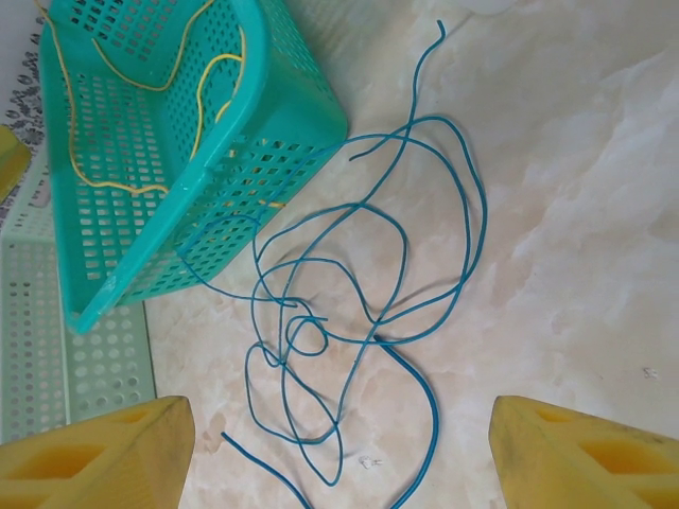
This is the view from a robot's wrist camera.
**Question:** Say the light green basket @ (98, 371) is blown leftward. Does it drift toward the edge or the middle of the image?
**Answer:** The edge

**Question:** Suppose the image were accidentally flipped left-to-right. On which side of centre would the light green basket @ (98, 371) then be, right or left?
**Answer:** Right

